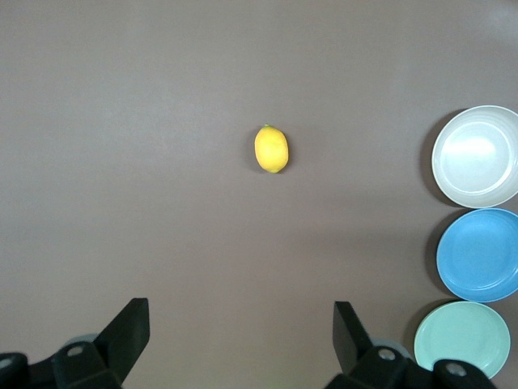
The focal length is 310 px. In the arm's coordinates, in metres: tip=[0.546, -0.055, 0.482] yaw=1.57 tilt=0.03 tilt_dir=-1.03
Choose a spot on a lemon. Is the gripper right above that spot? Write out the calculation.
Lemon: at (270, 139)
Where the gripper would land: (262, 204)
Offset right in the image ~ 0.019 m
Offset up in the image ~ 0.125 m
Image right, in the arm's axes = (cos(yaw), sin(yaw)) = (cos(1.57), sin(1.57)) = (0.001, 1.000)
Image up, in the arm's axes = (-sin(yaw), cos(yaw)) = (-1.000, 0.001)
Move = offset right * image right + offset up * image up = 0.019 * (0.001, 1.000) + 0.125 * (-1.000, 0.001) = (-0.125, 0.019) m
New position = tip + move = (0.546, -0.055) + (-0.125, 0.019) = (0.421, -0.036) m
Length of the move = sqrt((-0.125)**2 + 0.019**2) = 0.126 m
Lined up (within 0.02 m)? 0.126 >= 0.02, so no
